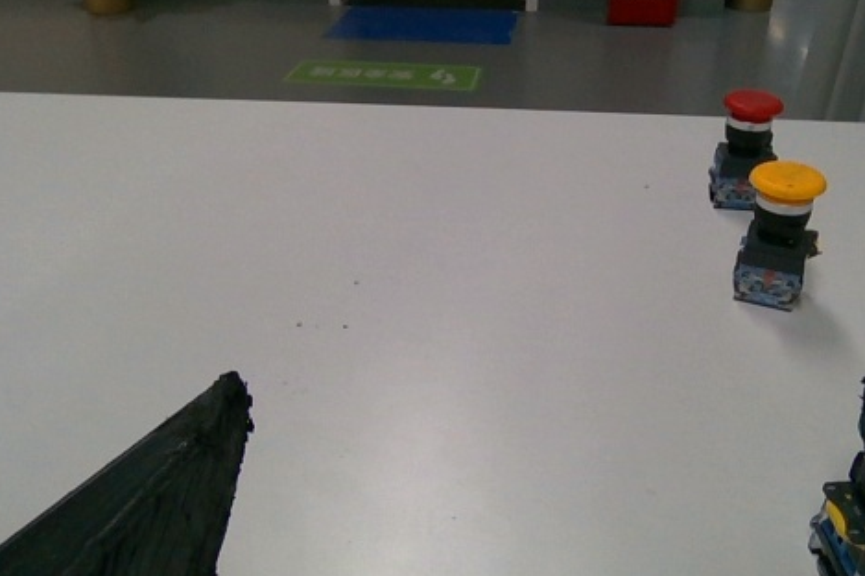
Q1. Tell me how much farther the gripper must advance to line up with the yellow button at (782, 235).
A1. Roughly 9.9 in

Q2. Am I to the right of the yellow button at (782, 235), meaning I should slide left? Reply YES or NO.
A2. NO

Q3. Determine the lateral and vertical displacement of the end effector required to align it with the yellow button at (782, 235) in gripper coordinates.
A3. Right 5.7 in, down 4.7 in

